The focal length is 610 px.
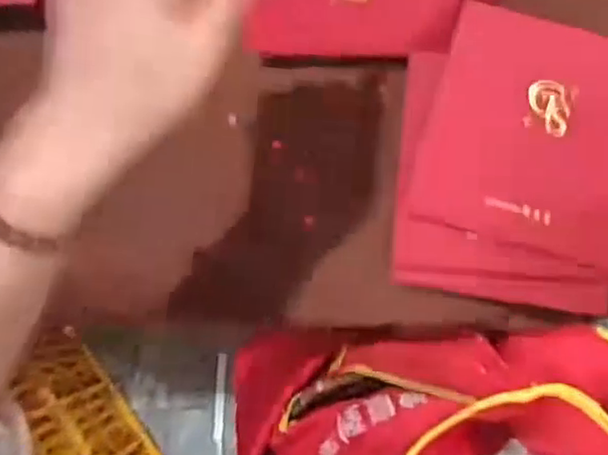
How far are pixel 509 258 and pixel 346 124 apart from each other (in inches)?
5.74

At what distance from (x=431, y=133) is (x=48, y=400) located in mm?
702

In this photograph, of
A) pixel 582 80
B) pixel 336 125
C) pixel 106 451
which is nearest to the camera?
pixel 582 80

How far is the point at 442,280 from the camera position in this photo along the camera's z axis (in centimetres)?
39.5

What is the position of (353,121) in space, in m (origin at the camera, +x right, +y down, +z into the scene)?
(0.036, -0.076, 0.427)

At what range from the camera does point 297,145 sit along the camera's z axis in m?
0.443

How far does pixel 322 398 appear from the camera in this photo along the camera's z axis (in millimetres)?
462

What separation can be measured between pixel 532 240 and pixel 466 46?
134 mm

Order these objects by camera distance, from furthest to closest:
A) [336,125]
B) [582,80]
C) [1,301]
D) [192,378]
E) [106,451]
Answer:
[192,378]
[106,451]
[336,125]
[582,80]
[1,301]

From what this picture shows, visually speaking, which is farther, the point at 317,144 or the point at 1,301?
the point at 317,144

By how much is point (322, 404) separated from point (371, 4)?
0.929 ft

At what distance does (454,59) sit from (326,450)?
28.1 cm

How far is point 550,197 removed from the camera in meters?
0.381

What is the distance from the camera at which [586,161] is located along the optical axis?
14.57 inches

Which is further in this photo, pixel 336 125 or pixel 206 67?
pixel 336 125

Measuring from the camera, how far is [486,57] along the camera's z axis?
37.6 cm

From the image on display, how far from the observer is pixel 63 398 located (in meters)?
0.919

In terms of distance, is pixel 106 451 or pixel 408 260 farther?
pixel 106 451

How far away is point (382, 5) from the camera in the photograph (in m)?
0.382

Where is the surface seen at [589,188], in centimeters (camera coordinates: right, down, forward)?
(18.4, -2.5, 37.1)

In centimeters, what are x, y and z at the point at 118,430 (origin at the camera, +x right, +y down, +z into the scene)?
(-24.6, 27.4, 96.2)

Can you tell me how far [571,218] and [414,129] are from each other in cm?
11.7

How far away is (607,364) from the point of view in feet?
1.538
